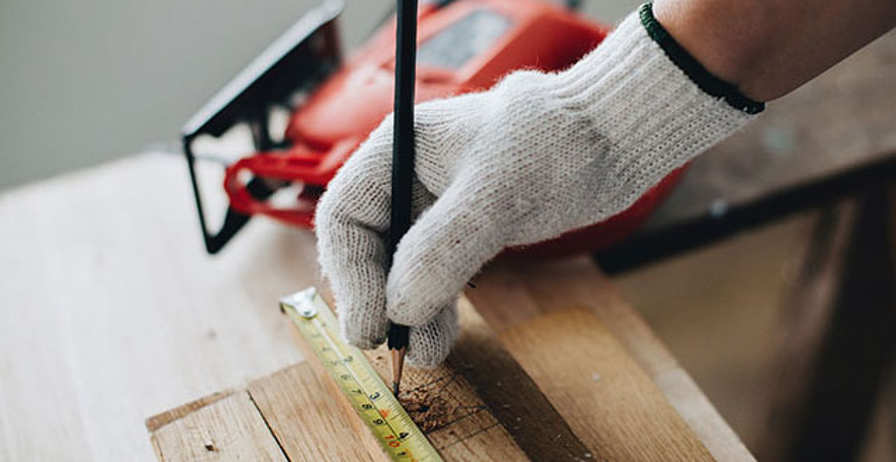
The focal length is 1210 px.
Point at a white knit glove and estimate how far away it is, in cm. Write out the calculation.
Pixel: (506, 182)
Edge pixels: (333, 283), (686, 77)
Size in pixels = sqrt((686 - 333)^2 + (283 - 77)^2) = 409 px
Real size: about 16.7 cm
Distance from the camera = focal length * real size / size in pixels = 1210 * 16.7 / 409 = 49.4 cm
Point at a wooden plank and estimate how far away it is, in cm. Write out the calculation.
Pixel: (185, 410)
Edge pixels: (146, 426), (235, 391)
Size in pixels = sqrt((235 - 146)^2 + (426 - 391)^2) = 96 px
Real size: about 4.2 cm
Distance from the camera = focal length * real size / size in pixels = 1210 * 4.2 / 96 = 52.9 cm
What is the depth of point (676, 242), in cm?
68.5
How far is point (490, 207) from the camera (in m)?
0.479
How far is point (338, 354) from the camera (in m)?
0.534
